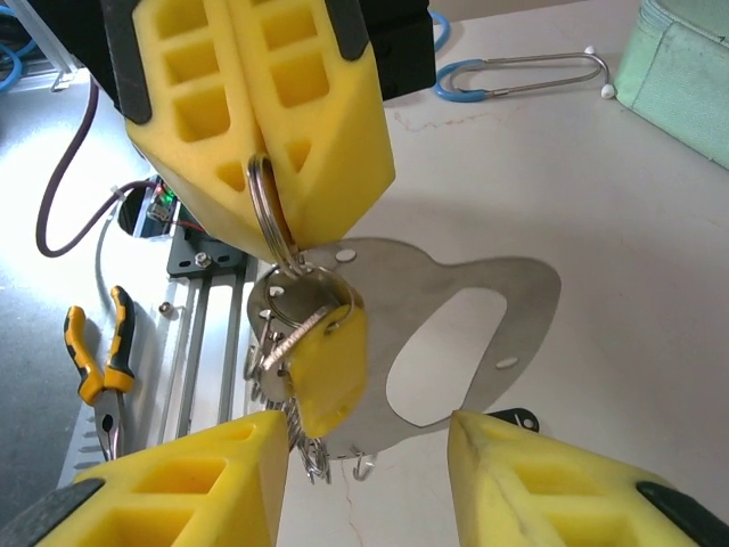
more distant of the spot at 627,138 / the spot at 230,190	the spot at 627,138
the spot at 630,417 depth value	27.9 cm
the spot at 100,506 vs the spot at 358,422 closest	the spot at 100,506
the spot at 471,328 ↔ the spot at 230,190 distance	27.3 cm
